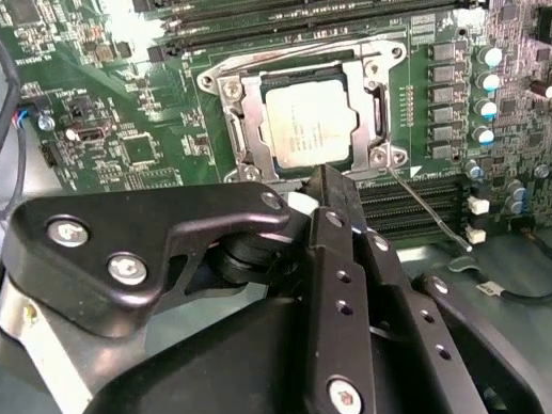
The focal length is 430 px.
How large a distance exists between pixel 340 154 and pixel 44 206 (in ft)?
0.549

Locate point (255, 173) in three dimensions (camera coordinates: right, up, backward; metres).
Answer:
(-0.011, 0.018, -0.231)

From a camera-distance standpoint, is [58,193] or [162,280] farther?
[58,193]

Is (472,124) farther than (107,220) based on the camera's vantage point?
Yes

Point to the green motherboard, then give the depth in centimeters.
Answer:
[97,93], 21.9 centimeters

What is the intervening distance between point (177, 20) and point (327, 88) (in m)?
0.075

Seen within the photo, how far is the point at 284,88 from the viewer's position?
207mm

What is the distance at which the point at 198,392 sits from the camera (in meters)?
0.061

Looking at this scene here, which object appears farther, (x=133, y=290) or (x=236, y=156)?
(x=236, y=156)

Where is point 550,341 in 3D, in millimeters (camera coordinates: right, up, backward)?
(128, -63, -188)

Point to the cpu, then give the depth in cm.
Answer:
[311, 124], 21.6 cm

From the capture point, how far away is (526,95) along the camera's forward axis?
213 millimetres

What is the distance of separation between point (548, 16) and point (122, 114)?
0.694 ft

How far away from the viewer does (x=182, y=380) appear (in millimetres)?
61

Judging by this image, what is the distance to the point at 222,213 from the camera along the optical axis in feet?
0.325

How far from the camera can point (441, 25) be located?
0.198 metres

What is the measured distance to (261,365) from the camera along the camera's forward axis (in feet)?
0.229

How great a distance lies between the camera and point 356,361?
6.9 centimetres

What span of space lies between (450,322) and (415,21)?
0.152m
